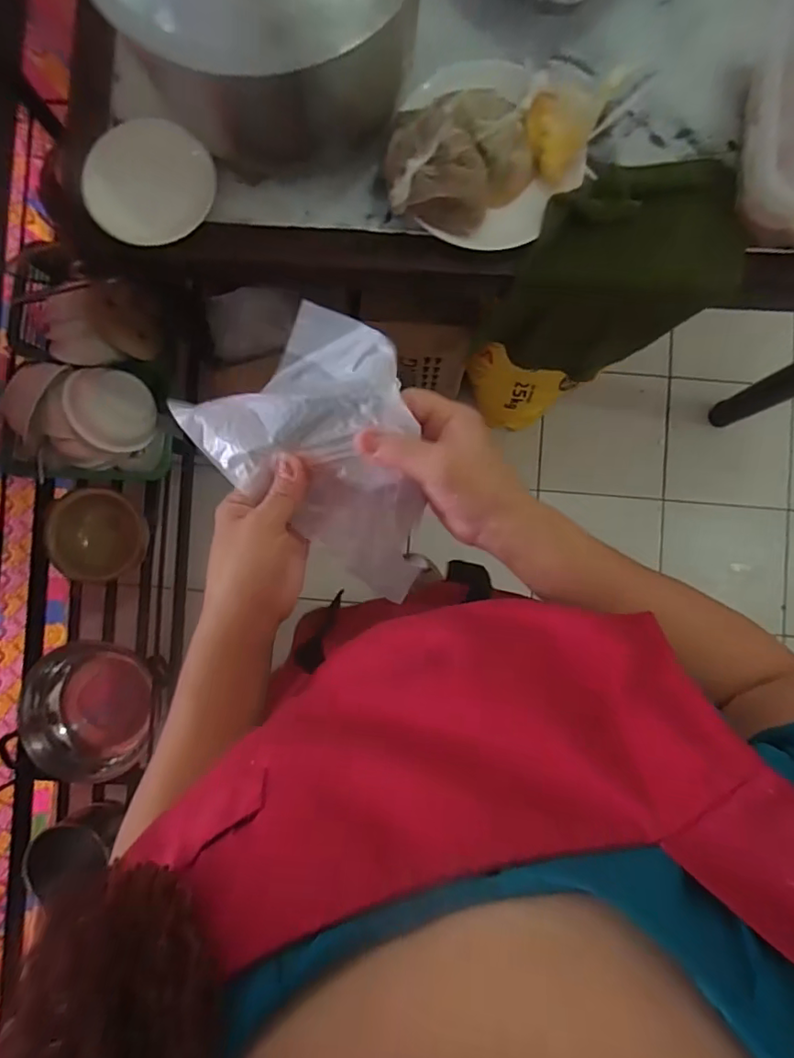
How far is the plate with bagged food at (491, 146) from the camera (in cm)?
62.9
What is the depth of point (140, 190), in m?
0.627
